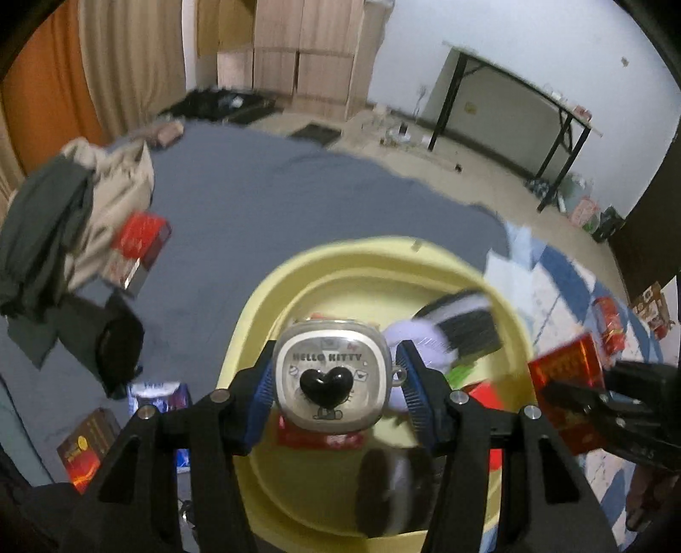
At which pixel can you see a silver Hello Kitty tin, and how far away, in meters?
(332,381), 0.088 meters

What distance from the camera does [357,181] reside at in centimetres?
32.7

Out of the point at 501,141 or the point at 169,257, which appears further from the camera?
the point at 501,141

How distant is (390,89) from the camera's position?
1532mm

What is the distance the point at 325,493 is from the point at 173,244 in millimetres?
276

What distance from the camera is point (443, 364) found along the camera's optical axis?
15.2cm

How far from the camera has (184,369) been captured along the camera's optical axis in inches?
7.10

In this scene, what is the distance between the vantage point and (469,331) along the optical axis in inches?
6.49

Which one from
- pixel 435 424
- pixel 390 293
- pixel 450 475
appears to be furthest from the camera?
pixel 390 293

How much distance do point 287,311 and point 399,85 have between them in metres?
1.98

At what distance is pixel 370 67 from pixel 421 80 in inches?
14.67

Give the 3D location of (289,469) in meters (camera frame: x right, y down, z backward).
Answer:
(-0.033, 0.131, -0.147)

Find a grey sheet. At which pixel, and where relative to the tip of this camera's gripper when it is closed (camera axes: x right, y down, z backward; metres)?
(277, 204), offset (-0.068, -0.121, -0.158)

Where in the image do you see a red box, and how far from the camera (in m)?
(138, 243), 0.219 m

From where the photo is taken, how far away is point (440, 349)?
158 millimetres

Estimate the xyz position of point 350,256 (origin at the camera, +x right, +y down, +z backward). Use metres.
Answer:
(0.012, -0.021, -0.226)

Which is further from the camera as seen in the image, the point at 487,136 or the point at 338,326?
the point at 487,136

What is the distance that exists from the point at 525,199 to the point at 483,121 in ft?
2.07

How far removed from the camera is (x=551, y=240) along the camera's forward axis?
1.16 meters

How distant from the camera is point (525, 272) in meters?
0.28

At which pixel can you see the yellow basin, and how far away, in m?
(383,260), 0.229 m
